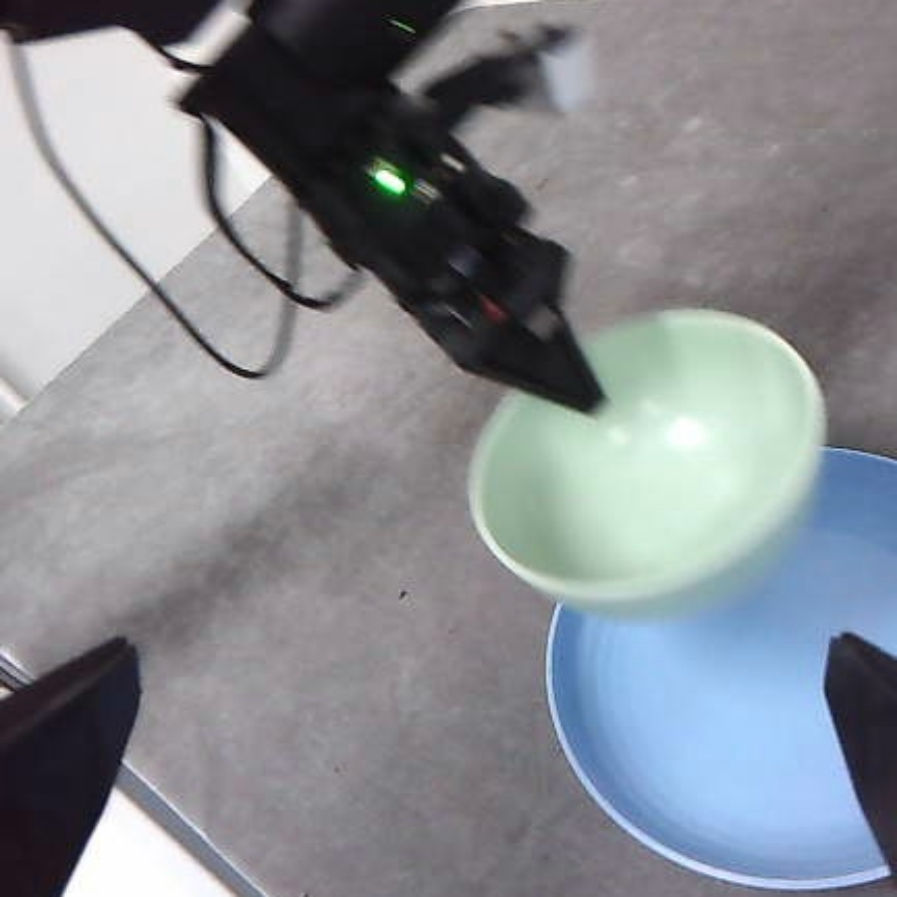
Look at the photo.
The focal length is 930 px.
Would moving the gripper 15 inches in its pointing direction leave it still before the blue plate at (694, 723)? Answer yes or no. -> no
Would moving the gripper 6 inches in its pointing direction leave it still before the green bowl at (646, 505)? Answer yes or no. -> yes
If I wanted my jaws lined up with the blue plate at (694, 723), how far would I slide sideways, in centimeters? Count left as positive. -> -8.9
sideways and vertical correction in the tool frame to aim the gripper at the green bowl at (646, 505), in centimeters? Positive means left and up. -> [-7.0, -9.8]
